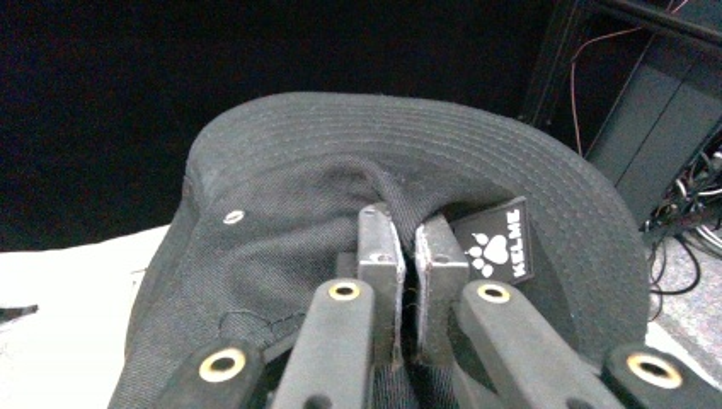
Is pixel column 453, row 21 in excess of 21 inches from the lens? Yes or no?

Yes

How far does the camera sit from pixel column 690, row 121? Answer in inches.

About 38.5 inches

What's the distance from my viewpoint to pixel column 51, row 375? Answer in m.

About 0.853 meters

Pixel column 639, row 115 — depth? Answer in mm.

About 1078 millimeters

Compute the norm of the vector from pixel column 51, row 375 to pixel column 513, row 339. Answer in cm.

About 115.0 centimeters

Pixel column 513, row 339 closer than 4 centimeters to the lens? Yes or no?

No

